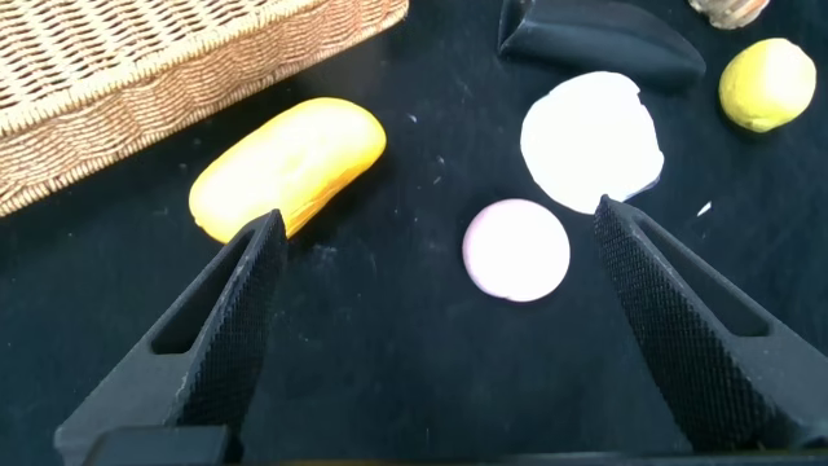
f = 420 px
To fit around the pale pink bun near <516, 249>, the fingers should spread 7.0 centimeters.
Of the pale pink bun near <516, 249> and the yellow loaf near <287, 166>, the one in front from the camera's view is the yellow loaf.
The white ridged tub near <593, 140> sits 30.3 centimeters from the camera.
